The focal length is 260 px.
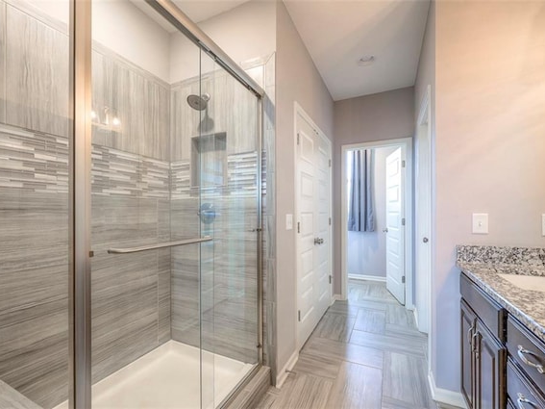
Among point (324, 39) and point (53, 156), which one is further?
point (324, 39)

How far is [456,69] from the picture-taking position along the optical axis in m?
1.66

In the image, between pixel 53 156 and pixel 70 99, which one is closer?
pixel 70 99

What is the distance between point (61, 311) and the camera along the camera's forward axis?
4.71 feet

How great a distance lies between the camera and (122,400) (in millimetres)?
1580

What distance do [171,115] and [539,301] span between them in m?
2.18

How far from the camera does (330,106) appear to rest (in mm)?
3425

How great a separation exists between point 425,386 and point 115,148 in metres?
2.64

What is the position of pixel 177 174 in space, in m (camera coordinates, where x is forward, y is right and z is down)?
(1.86, -0.69, -0.21)

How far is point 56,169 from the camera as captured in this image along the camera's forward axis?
145 centimetres

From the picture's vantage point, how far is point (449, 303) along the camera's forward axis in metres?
1.67

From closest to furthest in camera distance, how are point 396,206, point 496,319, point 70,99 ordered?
point 70,99 → point 496,319 → point 396,206

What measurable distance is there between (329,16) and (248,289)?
7.27 ft

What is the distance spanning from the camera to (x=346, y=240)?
3.56 metres

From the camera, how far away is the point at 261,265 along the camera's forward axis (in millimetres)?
1881

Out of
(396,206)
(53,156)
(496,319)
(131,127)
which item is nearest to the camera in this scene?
(496,319)

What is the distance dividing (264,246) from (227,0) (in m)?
1.83

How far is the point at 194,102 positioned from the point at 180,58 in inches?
12.1

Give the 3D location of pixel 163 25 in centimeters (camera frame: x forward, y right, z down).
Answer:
(156, -66, -108)

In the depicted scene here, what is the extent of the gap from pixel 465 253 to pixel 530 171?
1.91ft

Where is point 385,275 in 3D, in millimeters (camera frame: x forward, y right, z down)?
(4472, 1920, 1211)

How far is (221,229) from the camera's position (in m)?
1.86

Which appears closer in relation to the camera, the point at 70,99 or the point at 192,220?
the point at 70,99
